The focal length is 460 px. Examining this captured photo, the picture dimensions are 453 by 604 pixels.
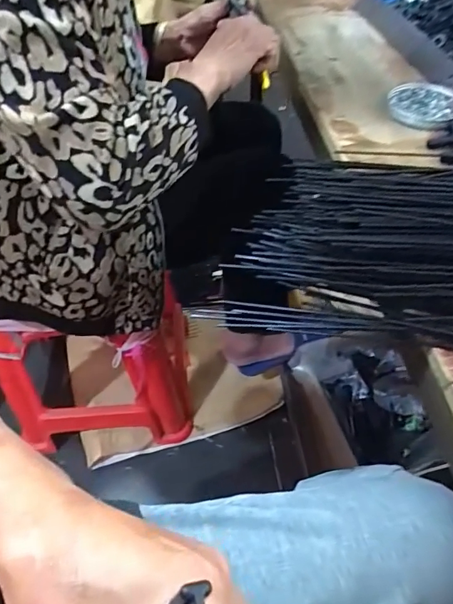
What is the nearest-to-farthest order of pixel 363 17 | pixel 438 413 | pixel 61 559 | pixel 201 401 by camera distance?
pixel 61 559
pixel 363 17
pixel 438 413
pixel 201 401

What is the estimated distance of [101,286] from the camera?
24.75 inches

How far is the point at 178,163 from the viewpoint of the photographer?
0.489 m

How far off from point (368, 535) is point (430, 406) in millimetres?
634

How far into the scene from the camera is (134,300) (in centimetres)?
68.5

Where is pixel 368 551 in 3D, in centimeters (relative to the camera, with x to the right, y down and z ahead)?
(9.9, 17.4, 31.3)

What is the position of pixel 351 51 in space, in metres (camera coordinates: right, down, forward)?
(0.179, -0.359, 0.661)

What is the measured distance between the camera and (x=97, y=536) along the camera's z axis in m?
0.173

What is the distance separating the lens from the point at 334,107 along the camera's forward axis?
0.578 metres

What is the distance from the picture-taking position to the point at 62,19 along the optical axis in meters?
0.392

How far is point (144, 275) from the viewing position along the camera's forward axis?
0.657 meters

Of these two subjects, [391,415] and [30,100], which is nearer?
[30,100]

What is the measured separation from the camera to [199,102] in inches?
20.56

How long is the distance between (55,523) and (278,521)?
0.211m

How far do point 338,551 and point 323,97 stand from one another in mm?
516

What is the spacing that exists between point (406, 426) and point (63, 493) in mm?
806

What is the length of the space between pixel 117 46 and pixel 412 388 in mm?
781

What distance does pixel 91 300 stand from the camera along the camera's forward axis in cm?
65.1

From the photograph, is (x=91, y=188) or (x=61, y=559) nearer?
(x=61, y=559)

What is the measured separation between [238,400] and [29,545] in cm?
95.3

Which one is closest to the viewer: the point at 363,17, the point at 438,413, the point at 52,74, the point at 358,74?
the point at 52,74

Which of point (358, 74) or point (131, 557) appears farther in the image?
point (358, 74)

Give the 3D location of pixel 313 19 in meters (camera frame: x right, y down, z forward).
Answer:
(0.144, -0.468, 0.765)
